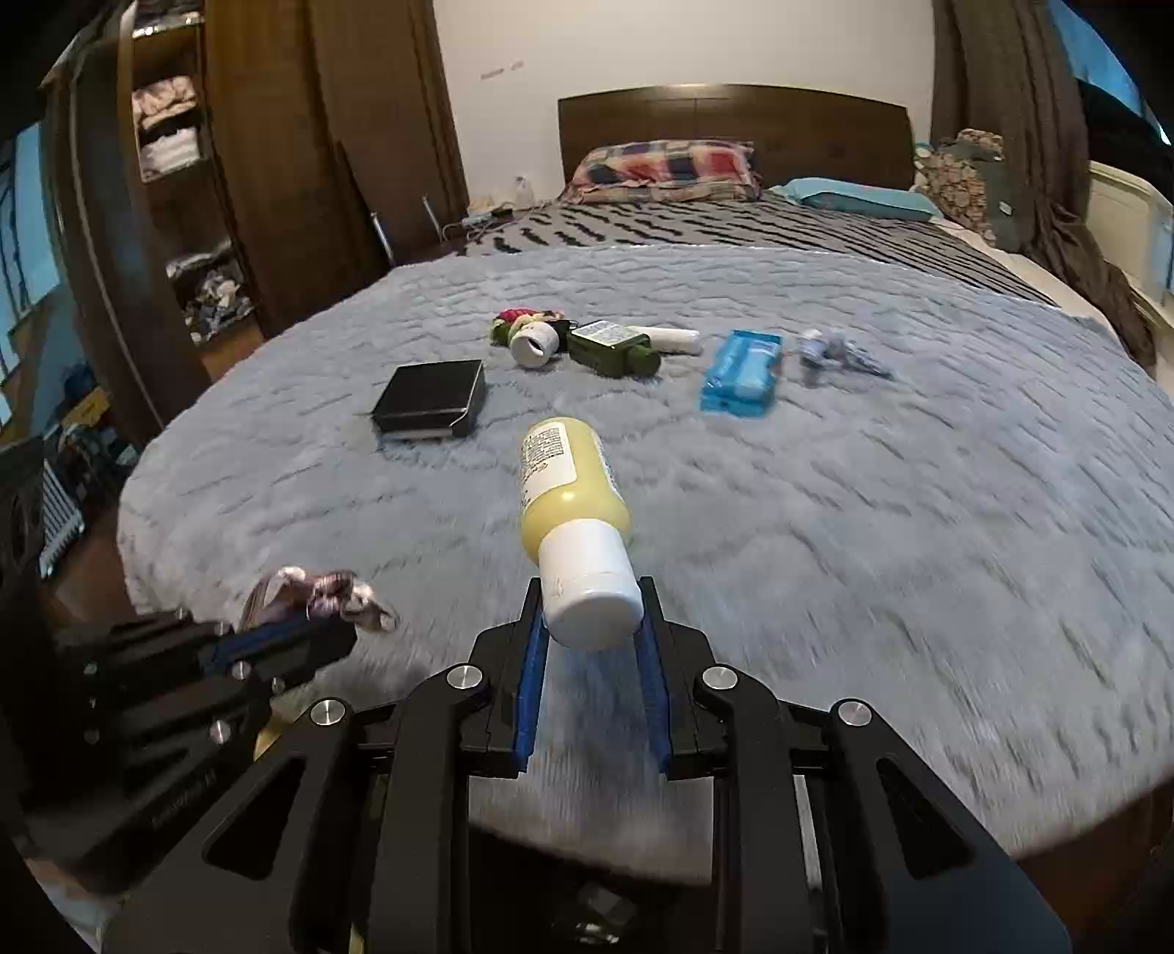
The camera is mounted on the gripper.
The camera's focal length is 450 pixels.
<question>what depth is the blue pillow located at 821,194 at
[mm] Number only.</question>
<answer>1070</answer>
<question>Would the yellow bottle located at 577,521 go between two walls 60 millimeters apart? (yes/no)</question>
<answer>yes</answer>
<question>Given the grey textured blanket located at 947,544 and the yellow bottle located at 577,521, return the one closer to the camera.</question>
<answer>yellow bottle</answer>
